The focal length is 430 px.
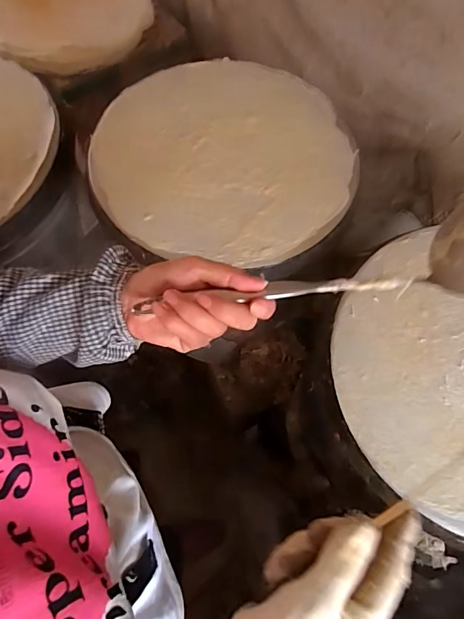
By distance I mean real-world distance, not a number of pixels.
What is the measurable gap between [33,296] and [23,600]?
0.714 ft

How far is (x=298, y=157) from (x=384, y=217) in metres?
0.466

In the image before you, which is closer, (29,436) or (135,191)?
(29,436)

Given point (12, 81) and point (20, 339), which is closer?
point (20, 339)

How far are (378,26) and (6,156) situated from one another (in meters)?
0.648

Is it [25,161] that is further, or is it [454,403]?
[25,161]

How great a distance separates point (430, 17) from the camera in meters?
0.660

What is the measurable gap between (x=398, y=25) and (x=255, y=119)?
30.1cm

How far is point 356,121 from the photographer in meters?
0.924

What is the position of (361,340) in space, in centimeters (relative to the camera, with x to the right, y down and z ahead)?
(16.0, 3.8, 52.9)

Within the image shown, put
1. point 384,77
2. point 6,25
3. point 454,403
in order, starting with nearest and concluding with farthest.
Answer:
point 454,403 → point 384,77 → point 6,25

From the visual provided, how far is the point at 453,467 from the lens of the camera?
47.9 cm

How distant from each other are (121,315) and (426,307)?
1.260 ft

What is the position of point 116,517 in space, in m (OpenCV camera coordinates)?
(-0.115, 0.207, 0.424)

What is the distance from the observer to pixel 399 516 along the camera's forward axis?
0.302 meters

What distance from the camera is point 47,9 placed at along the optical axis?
1.017 meters

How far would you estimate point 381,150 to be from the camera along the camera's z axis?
90.6 centimetres

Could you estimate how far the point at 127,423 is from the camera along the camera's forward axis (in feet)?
4.438

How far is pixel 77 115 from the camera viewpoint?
1002mm

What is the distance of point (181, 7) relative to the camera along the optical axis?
41.03 inches

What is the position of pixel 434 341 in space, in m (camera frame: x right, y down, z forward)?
(0.250, 0.039, 0.526)

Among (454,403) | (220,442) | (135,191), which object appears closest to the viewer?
(454,403)

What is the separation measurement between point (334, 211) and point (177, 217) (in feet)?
0.725
